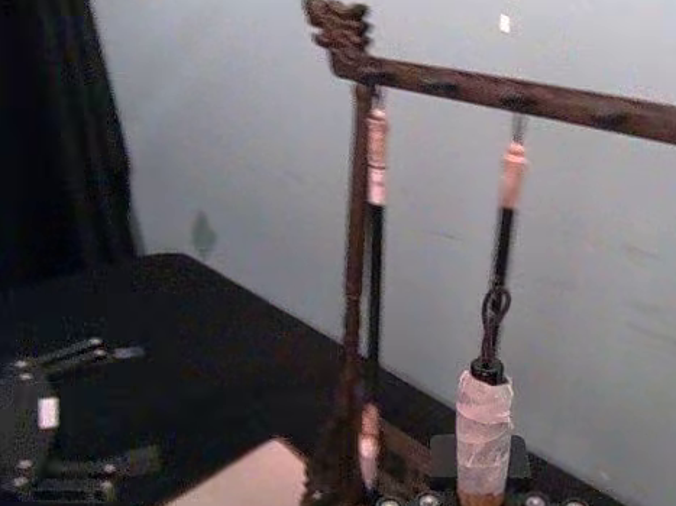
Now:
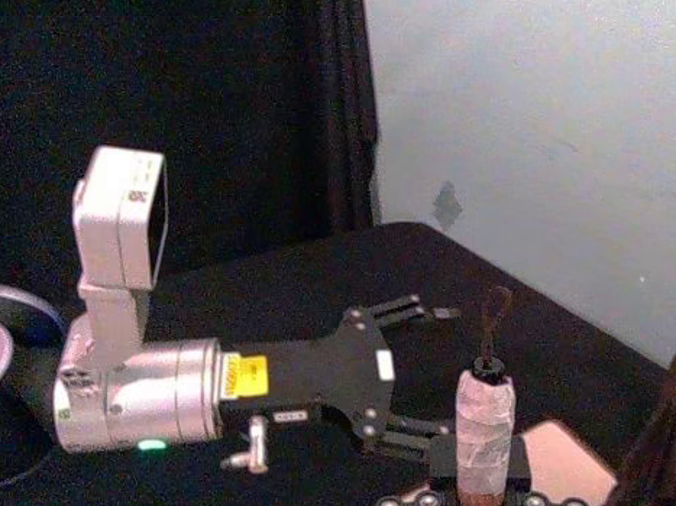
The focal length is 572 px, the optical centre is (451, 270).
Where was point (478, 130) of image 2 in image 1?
[219, 161]
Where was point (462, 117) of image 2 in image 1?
[204, 148]
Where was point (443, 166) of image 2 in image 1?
[194, 196]
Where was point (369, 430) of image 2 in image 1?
[21, 481]
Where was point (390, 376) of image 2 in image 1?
[52, 423]
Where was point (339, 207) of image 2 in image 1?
[91, 241]
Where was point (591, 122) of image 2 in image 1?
[309, 154]
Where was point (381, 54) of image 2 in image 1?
[121, 82]
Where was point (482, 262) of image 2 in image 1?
[239, 289]
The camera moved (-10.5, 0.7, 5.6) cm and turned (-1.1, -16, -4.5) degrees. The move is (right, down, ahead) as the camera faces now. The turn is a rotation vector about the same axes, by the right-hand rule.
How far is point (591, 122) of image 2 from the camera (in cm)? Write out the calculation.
In image 1: (309, 154)
Lens distortion: small
With the camera's turn undone = (309, 154) rotated by (1.1, 16, 4.5) degrees = (481, 141)
Shift in x = 481 - 591 = -110 px
Pixels from centre = 481 - 451 = 30 px
Depth = (focal length × move right - pixels from centre × move ahead) / shift = (572 × (-10.5) - 30 × 5.6) / (-110) = (-6006 - 168) / (-110) = -6174 / (-110) = 56.1 cm
